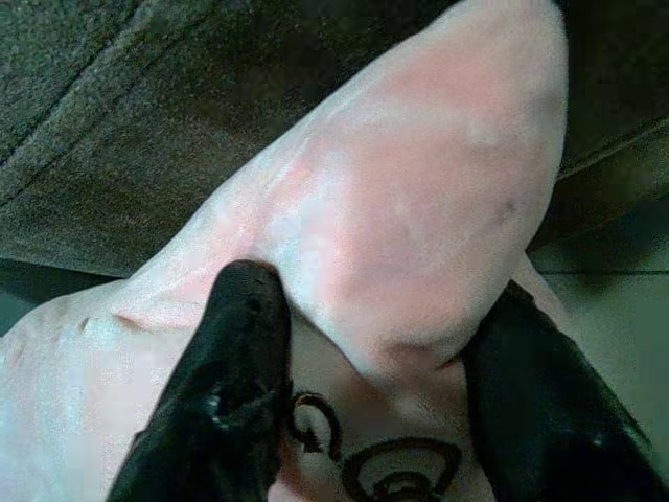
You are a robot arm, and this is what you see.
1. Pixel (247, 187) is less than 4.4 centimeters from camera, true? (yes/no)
No.
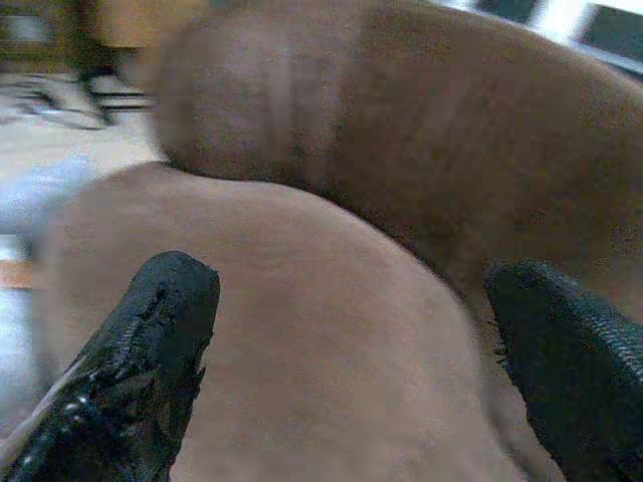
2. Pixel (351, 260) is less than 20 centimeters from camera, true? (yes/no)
No.
